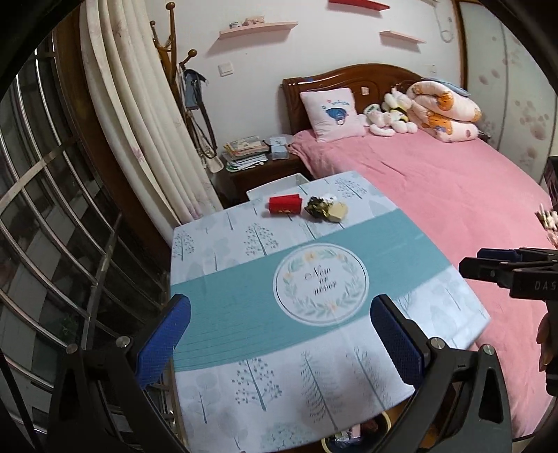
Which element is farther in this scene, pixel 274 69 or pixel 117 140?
pixel 274 69

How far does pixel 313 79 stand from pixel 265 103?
383 millimetres

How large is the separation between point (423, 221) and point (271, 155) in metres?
0.980

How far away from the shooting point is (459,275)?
1.189ft

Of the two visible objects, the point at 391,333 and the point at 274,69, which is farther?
the point at 274,69

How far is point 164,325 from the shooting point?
3.18 inches

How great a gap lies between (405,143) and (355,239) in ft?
3.616

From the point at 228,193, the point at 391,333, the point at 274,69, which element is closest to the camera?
the point at 391,333

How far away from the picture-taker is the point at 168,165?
0.697 m

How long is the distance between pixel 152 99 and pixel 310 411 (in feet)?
3.270

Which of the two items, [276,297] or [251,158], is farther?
[251,158]

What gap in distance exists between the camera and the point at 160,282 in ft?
2.860

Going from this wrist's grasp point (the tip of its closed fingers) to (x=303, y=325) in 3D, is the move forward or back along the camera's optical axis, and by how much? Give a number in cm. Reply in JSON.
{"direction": "forward", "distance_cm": 25.0}

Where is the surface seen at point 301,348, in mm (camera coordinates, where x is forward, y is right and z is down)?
(349, 44, 205)

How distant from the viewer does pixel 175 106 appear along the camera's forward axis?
735mm

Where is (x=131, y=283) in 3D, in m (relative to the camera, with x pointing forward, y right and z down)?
(0.648, -0.539, 0.177)

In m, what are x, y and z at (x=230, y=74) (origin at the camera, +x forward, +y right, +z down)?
(1.106, -0.313, -1.063)

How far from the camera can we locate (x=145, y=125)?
0.544 metres

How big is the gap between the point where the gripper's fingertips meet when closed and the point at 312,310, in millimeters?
299

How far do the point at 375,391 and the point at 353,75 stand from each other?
5.812ft

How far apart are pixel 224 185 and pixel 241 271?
1.175 meters

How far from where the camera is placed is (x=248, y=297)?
0.444 m

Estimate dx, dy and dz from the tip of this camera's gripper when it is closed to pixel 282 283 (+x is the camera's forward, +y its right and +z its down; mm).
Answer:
(325, 10, 68)

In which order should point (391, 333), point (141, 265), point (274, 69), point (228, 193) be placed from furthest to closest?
point (228, 193) > point (274, 69) > point (141, 265) > point (391, 333)

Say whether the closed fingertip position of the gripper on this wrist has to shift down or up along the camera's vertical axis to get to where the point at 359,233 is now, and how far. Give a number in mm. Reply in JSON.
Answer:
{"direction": "up", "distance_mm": 39}

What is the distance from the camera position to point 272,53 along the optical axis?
107.3 cm

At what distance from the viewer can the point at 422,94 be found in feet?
3.776
